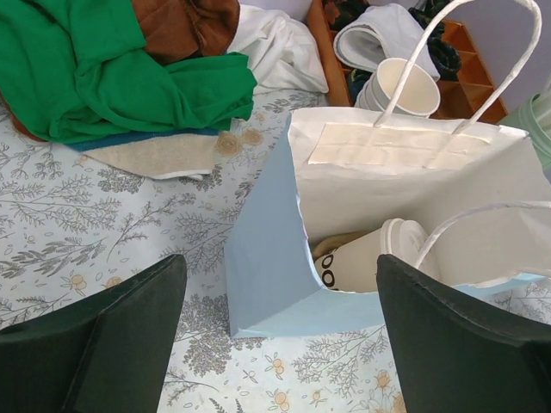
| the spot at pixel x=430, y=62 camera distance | 60.1 centimetres |
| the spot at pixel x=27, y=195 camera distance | 42.5 centimetres |
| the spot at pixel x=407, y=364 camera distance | 11.1 centimetres |
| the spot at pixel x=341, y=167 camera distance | 30.1 centimetres |
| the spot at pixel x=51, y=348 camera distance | 6.5 centimetres |
